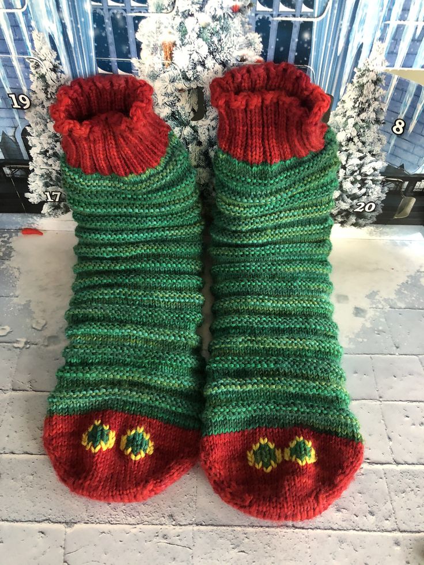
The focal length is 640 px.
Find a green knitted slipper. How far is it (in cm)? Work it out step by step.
Pixel: (273, 304)
Edges: (270, 63), (280, 519)
Size in the image = √((280 - 270)² + (519 - 63)²) = 456 px
Actual size ≈ 30.8 cm
Distance = focal length · actual size / size in the image = 640 · 30.8 / 456 = 43.2 cm
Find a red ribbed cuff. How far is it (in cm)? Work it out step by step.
Pixel: (269, 113)
Edges: (211, 101), (326, 126)
Size in the image = √((326 - 211)² + (126 - 101)²) = 118 px
Actual size ≈ 8.0 cm
Distance = focal length · actual size / size in the image = 640 · 8.0 / 118 = 43.4 cm
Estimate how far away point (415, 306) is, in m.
0.489
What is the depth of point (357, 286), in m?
0.500
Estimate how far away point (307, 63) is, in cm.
43.7
